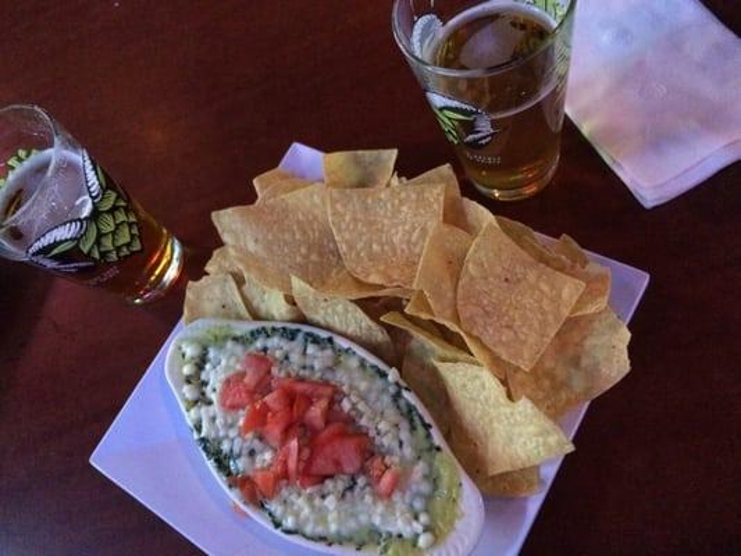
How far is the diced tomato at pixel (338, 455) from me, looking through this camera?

29.7 in from the camera.

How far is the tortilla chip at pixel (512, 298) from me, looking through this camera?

29.2 in from the camera.

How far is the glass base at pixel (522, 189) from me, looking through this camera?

32.3 in from the camera.

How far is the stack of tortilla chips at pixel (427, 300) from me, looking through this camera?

29.2 in from the camera.

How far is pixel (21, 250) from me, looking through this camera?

31.6 in from the camera.

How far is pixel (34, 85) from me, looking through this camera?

37.9 in from the camera.

